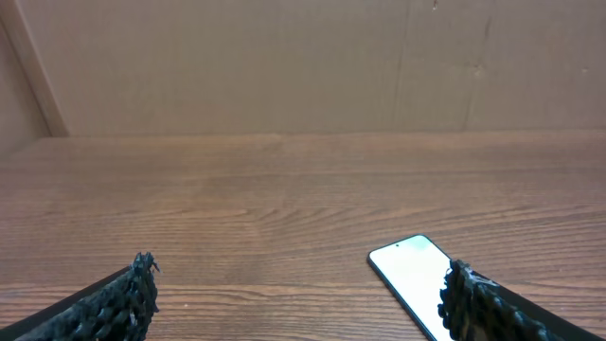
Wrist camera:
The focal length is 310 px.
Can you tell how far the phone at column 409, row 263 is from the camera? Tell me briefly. Around 312 millimeters.
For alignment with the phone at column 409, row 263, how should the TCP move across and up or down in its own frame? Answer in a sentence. It's 108 millimeters to the right and 150 millimeters down in the gripper's frame.
